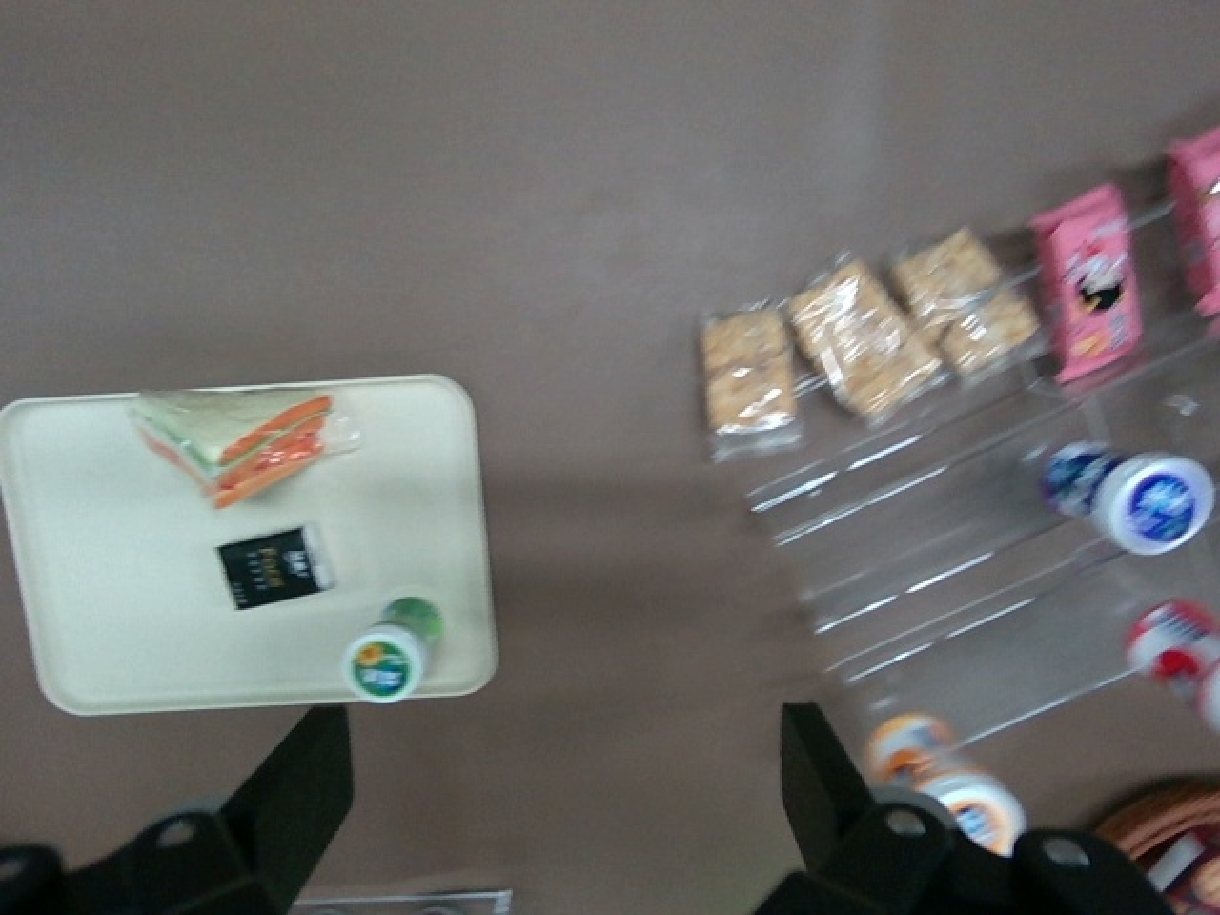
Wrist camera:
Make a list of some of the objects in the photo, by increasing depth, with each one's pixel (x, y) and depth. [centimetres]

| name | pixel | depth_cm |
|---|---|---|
| wrapped sandwich | [235, 445] | 49.3 |
| pink snack package | [1091, 300] | 50.4 |
| wrapped cracker pack | [955, 294] | 53.3 |
| wrapped cracker pack | [845, 323] | 54.1 |
| wrapped cracker pack | [746, 351] | 54.3 |
| brown wicker basket | [1150, 820] | 59.6 |
| white tray | [128, 609] | 60.6 |

